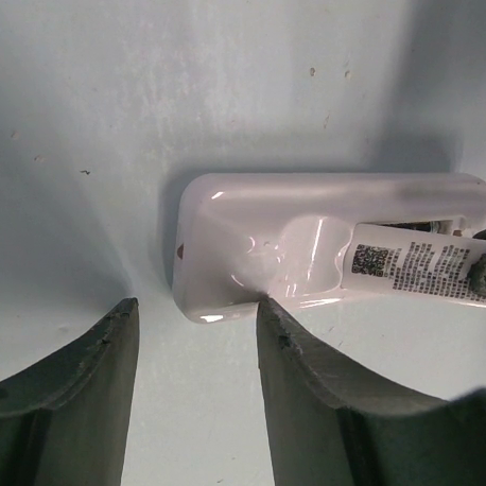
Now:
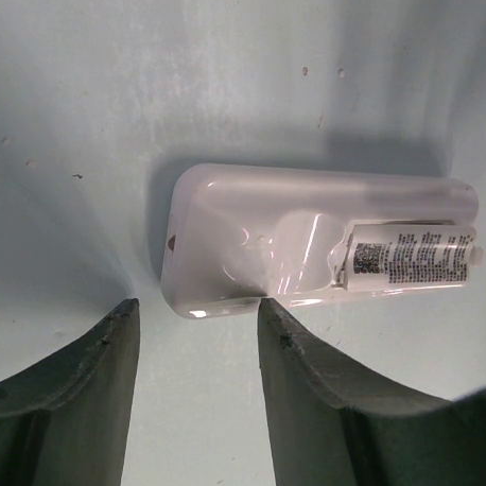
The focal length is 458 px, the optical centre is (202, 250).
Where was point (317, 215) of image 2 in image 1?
[323, 219]
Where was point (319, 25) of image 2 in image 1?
[327, 26]
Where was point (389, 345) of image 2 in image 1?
[391, 347]
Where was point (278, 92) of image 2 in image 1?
[285, 92]
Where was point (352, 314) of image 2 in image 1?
[354, 315]
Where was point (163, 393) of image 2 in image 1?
[166, 390]
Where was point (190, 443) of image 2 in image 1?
[191, 441]
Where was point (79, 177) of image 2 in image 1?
[86, 173]
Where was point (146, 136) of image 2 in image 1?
[154, 133]
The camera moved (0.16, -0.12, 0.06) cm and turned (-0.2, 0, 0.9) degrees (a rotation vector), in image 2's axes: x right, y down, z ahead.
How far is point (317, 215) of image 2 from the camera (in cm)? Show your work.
In image 1: (323, 219)
Lens distortion: small
With the camera's turn undone = (323, 219) rotated by (0.2, 0, -0.9) degrees = (323, 215)
Parallax in x = 323 - 317 = 6 px, too small to triangulate
Depth by eye ≈ 14.4 cm
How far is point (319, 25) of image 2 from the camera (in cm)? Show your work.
In image 1: (327, 26)
Lens distortion: small
With the camera's turn undone = (327, 26) rotated by (0.2, 0, -0.9) degrees = (324, 22)
Parallax in x = 324 - 319 = 5 px, too small to triangulate
Depth by eye ≈ 14.1 cm
